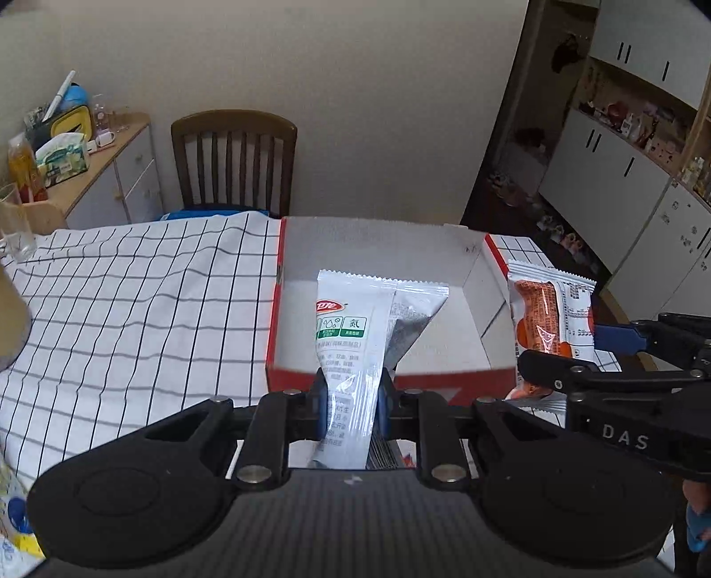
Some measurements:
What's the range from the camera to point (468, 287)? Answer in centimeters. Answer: roughly 48.9 cm
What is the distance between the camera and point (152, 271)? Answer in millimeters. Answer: roughly 444 mm
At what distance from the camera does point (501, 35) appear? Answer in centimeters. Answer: roughly 83.3 cm
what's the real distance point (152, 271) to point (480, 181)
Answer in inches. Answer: roughly 111.0 in
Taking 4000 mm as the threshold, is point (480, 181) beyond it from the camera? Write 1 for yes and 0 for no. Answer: 0
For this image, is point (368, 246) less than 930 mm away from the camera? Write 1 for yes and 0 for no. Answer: 1
